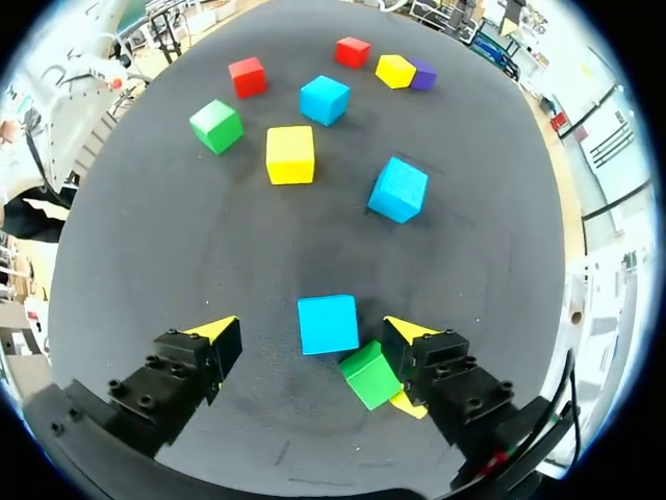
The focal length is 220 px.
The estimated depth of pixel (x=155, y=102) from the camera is 17.3 cm.
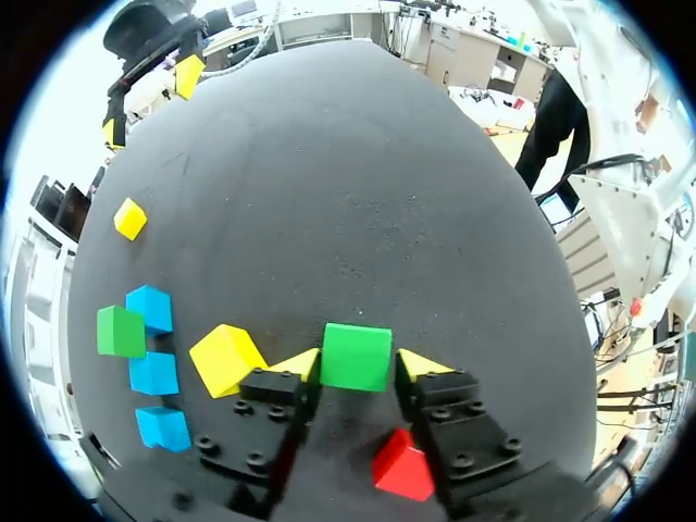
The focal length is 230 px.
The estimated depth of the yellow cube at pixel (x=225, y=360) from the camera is 9.5 cm.
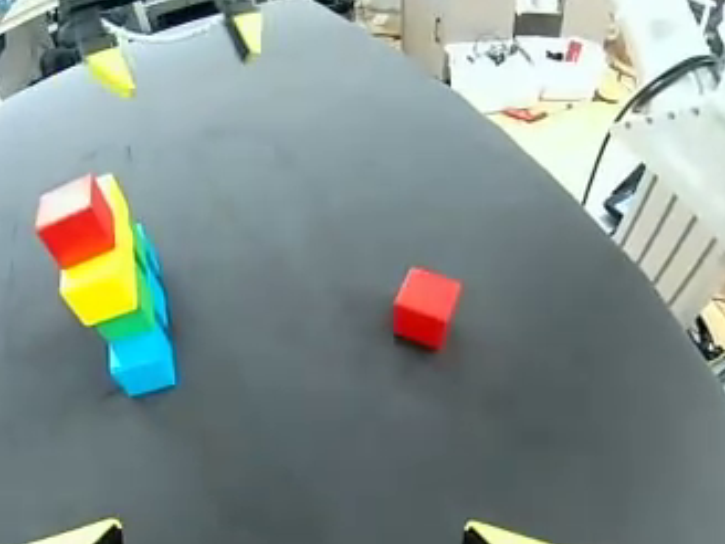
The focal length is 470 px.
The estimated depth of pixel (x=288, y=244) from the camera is 32.7 cm.
